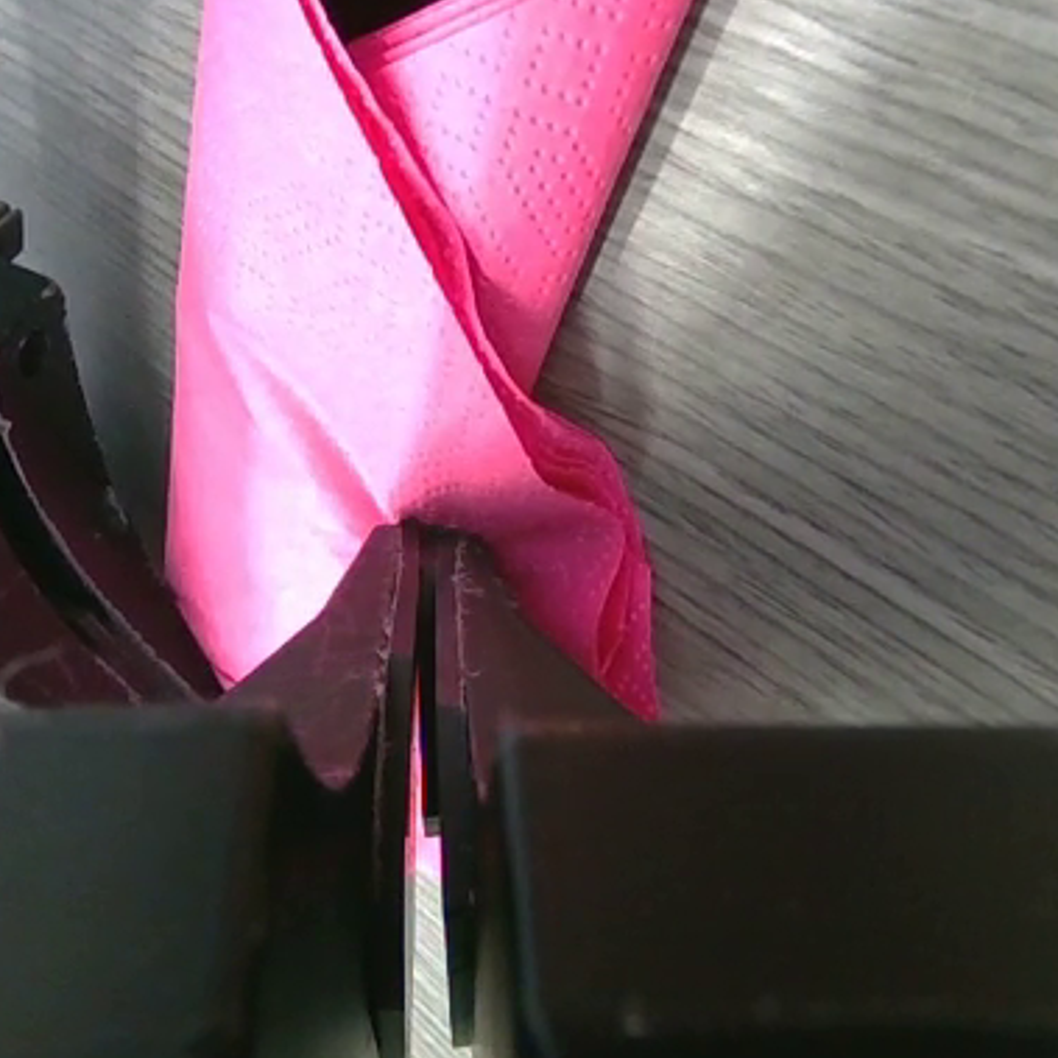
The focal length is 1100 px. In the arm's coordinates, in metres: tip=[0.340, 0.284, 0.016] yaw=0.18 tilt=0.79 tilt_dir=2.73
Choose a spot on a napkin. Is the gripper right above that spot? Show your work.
Napkin: at (403, 185)
Where the gripper would land: (456, 545)
Gap right in the image ~ 0.004 m
Gap up in the image ~ 0.054 m
Image right, in the arm's axes = (cos(yaw), sin(yaw)) = (cos(0.18), sin(0.18)) = (0.984, 0.179)
Image up, in the arm's axes = (-sin(yaw), cos(yaw)) = (-0.179, 0.984)
Move = gap right * image right + gap up * image up = 0.004 * (0.984, 0.179) + 0.054 * (-0.179, 0.984) = (-0.006, 0.054) m
New position = tip + move = (0.340, 0.284) + (-0.006, 0.054) = (0.334, 0.338) m
Length of the move = sqrt((-0.006)**2 + 0.054**2) = 0.054 m
Lined up (within 0.02 m)? 0.054 >= 0.02, so no
